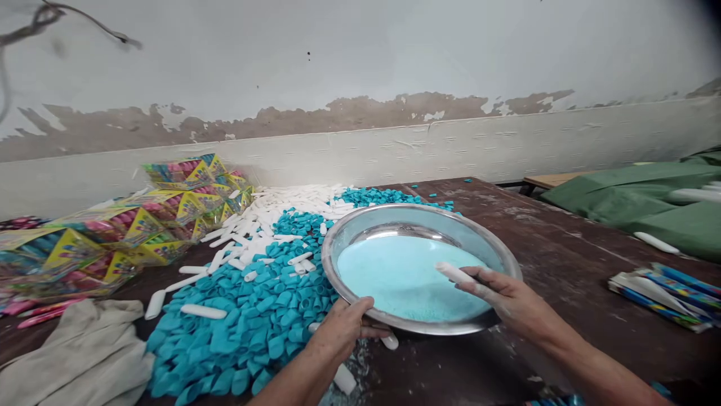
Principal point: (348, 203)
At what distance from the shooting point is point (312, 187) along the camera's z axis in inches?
37.05

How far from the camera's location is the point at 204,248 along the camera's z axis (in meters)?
0.613

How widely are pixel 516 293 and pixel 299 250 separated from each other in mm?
444

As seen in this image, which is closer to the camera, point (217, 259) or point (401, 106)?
point (217, 259)

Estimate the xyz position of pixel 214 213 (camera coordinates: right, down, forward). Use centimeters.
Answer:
(-52.0, 5.0, 68.5)

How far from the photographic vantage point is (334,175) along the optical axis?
95.9 cm

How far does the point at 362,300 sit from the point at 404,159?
0.887 metres

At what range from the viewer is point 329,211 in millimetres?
715

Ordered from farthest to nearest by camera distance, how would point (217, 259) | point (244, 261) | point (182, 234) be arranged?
point (182, 234) → point (217, 259) → point (244, 261)

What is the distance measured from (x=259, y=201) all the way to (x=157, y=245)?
395 millimetres

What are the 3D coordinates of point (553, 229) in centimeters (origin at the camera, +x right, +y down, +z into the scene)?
(65.0, 10.9, 55.7)

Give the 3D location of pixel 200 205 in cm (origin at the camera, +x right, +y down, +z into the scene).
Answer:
(-52.0, 0.6, 61.9)

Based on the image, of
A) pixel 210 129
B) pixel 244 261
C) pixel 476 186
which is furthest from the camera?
pixel 476 186

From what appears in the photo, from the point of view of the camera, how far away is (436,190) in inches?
35.51

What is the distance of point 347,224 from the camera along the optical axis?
1.545 feet

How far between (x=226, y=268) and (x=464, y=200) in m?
0.931

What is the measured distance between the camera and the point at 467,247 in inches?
16.65

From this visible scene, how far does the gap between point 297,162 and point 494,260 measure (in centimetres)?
87.0

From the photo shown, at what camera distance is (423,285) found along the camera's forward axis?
0.363 m

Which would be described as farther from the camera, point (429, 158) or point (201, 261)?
point (429, 158)

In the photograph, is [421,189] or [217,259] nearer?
[217,259]

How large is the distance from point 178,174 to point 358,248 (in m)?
0.627

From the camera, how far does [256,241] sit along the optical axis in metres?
0.569
